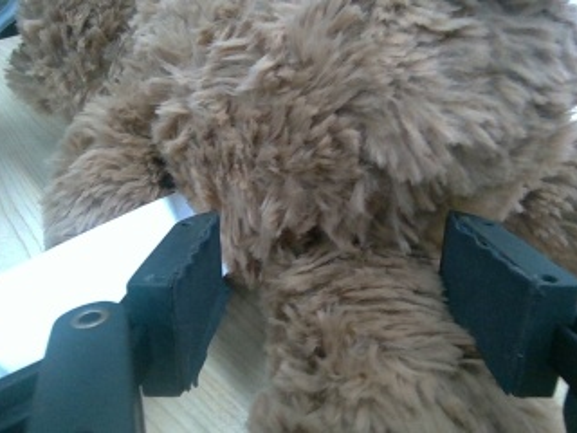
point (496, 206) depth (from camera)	3.7 inches
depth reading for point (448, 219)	3.6 inches
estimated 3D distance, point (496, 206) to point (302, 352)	2.4 inches
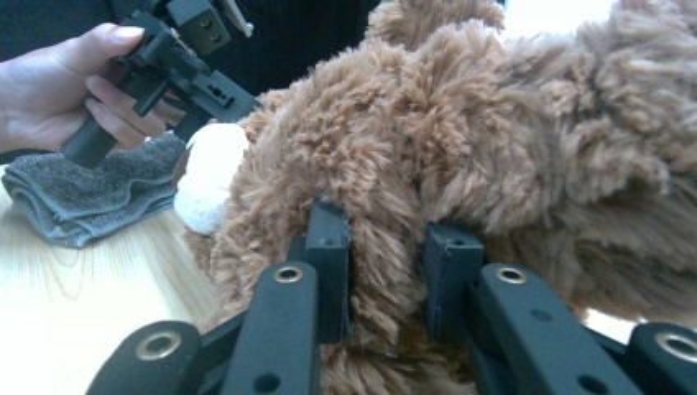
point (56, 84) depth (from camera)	9.1 inches
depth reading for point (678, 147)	2.4 inches
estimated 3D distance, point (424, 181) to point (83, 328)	9.3 inches
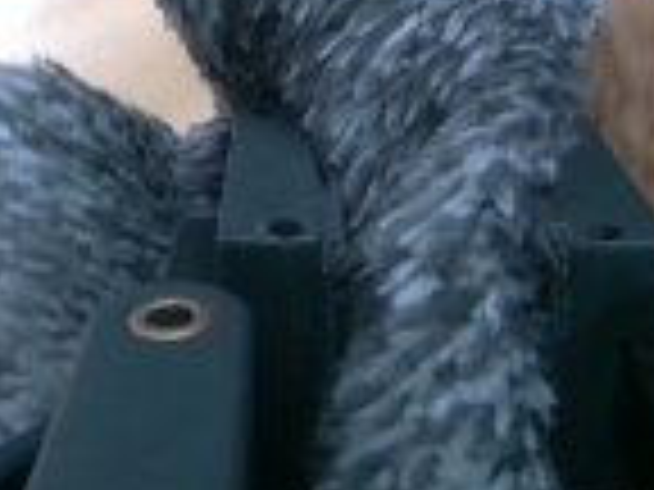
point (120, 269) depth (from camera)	4.6 inches
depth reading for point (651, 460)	3.1 inches
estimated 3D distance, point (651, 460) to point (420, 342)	0.8 inches
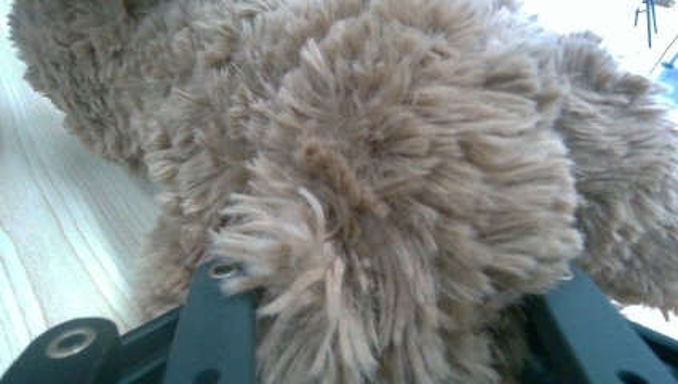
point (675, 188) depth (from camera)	2.9 inches
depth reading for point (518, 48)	2.9 inches
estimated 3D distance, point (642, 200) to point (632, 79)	1.1 inches
